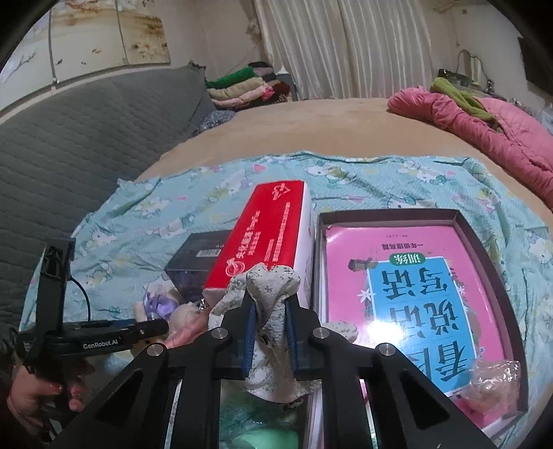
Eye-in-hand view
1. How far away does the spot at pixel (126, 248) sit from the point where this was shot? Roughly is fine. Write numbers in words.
thirty-six centimetres
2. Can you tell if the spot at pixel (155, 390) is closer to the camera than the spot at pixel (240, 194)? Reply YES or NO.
YES
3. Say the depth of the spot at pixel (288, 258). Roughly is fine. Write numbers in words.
sixteen centimetres
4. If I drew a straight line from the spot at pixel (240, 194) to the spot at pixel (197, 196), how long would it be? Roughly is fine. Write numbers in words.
twelve centimetres
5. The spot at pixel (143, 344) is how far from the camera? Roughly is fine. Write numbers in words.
seventeen centimetres
